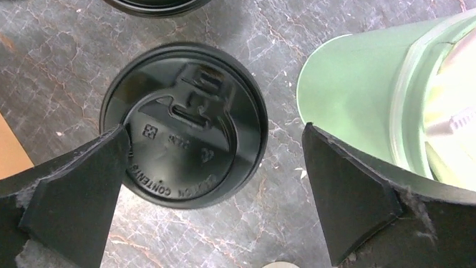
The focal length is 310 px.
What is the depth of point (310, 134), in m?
0.139
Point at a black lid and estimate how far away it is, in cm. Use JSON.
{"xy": [185, 100], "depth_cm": 15.2}
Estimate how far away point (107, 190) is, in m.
0.121
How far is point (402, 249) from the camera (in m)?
0.070
